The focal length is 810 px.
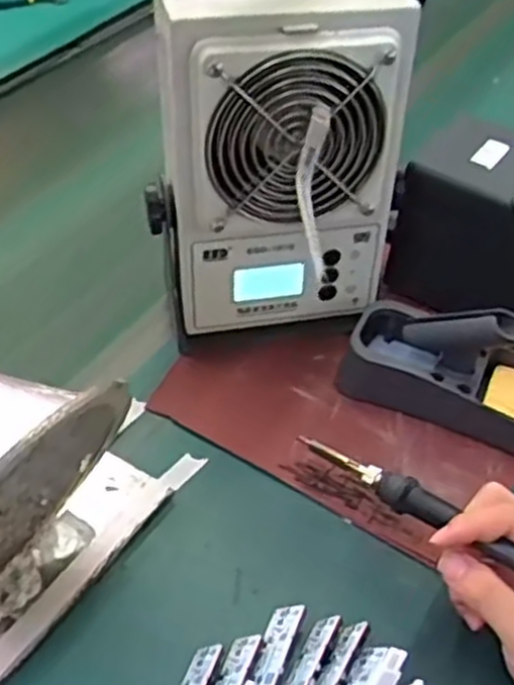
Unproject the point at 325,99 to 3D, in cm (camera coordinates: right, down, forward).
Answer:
(4.1, -14.5, 49.6)

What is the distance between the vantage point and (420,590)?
0.481 meters

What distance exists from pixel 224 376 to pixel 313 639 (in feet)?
0.730

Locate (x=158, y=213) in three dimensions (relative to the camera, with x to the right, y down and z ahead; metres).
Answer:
(-0.069, -0.089, 0.572)

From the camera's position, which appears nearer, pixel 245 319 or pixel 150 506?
pixel 150 506

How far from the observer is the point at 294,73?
0.482 m

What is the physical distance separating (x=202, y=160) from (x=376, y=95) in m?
0.114

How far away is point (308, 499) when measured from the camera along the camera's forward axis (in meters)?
0.537

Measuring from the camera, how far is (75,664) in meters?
0.462

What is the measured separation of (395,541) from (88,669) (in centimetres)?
20.4

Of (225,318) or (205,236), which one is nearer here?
(205,236)

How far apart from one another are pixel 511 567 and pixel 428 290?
263 mm

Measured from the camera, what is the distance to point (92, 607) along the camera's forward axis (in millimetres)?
477

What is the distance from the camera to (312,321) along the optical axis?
2.079 ft

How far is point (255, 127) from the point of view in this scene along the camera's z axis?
509 millimetres

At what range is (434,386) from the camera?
0.563m

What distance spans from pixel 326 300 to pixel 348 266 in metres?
0.033

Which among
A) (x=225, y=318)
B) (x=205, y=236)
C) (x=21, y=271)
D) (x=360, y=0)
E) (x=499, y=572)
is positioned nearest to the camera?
(x=499, y=572)

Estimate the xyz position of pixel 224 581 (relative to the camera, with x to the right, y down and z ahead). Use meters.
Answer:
(-0.020, 0.148, 0.495)

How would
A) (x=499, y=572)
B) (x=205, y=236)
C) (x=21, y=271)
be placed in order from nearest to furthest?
(x=499, y=572) < (x=205, y=236) < (x=21, y=271)

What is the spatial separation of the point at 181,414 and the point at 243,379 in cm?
6.0

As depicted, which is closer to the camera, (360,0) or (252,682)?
(252,682)

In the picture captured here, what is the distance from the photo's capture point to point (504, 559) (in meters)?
0.421
